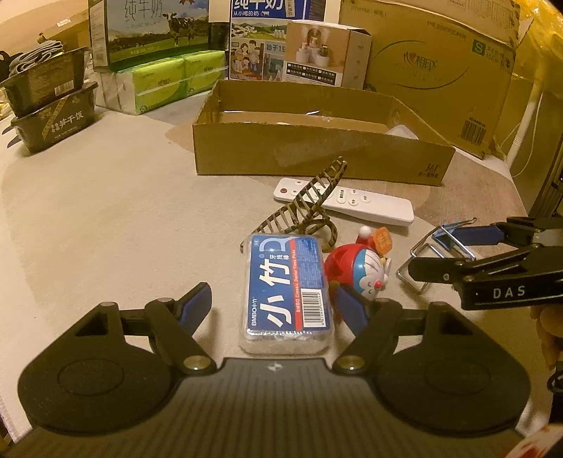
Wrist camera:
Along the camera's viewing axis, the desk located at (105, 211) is 9 inches out.
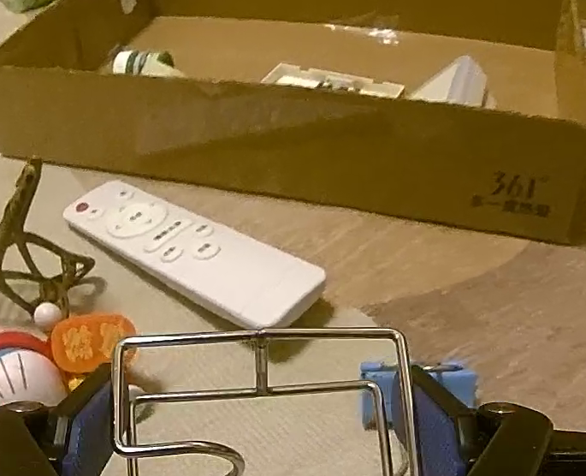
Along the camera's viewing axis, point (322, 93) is 11 inches out.
